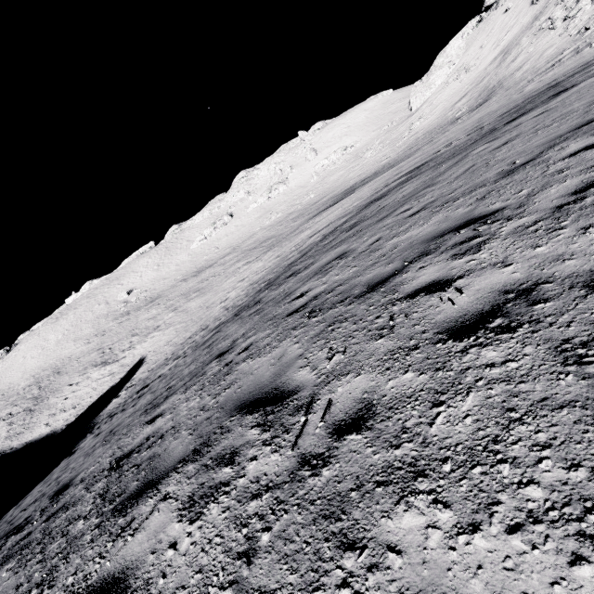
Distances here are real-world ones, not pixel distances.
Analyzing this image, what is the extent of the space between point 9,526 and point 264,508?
884 cm

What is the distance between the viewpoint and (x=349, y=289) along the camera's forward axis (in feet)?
17.8

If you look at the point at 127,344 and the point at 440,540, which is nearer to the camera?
the point at 440,540

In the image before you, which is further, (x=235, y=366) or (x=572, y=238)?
(x=235, y=366)

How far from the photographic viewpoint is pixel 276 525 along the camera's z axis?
1975mm

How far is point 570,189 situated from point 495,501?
427cm

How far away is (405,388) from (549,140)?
7.45 m

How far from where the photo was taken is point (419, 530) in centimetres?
149

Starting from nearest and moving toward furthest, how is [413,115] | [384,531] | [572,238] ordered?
[384,531] < [572,238] < [413,115]

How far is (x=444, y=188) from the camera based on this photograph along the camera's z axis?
8.31 meters

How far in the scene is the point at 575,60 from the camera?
21.6 metres

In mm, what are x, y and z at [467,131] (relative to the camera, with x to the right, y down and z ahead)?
(11012, -10712, 19203)

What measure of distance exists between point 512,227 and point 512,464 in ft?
10.9

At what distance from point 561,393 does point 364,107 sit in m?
85.4

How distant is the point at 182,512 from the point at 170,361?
1876 centimetres

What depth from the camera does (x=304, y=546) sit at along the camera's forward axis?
1.75 meters

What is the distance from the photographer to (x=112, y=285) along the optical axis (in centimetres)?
6988

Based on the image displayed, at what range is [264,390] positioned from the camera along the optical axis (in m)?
3.71

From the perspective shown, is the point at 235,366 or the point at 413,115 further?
the point at 413,115

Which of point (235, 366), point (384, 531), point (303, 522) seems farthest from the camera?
point (235, 366)

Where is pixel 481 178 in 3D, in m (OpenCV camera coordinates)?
(4.30, -2.76, 6.93)

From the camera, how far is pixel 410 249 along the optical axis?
536 cm

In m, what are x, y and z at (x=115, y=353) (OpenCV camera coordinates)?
(-23.01, 7.12, 37.66)
